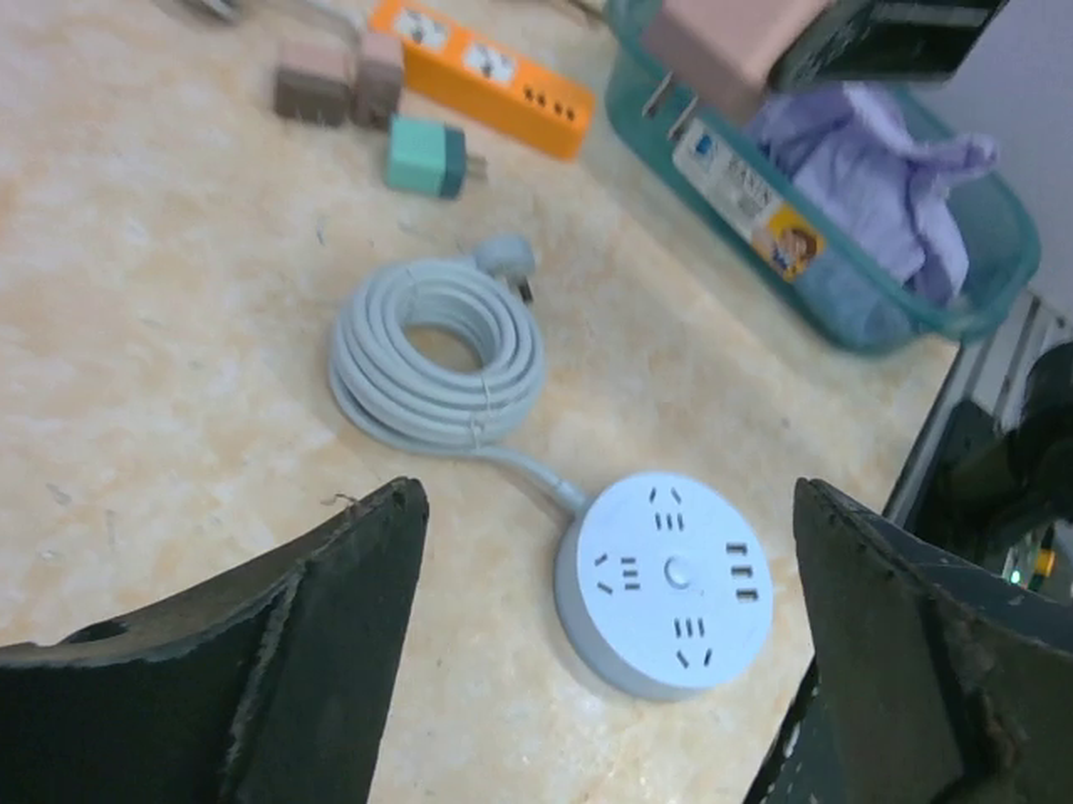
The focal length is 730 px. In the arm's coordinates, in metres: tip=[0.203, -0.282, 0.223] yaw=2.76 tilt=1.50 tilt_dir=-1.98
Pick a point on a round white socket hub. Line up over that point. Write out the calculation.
Round white socket hub: at (661, 565)
Spot straight below the gripper: (438, 712)
Offset right in the image ≈ 0.094 m
Offset up in the image ≈ 0.069 m
Image right, in the arm's axes = (cos(yaw), sin(yaw)) = (cos(2.76), sin(2.76)) = (-0.928, 0.372)
Image up, in the arm's axes = (-sin(yaw), cos(yaw)) = (-0.372, -0.928)
Move = offset right × image right + offset up × image up = 0.094 × (-0.928, 0.372) + 0.069 × (-0.372, -0.928) = (-0.113, -0.029) m
Target = tip + move = (0.203, -0.282) + (-0.113, -0.029) = (0.090, -0.311) m
Distance to move = √((-0.113)² + (-0.029)²) = 0.117 m
Already lined up (within 0.02 m)? 0.117 ≥ 0.02, so no
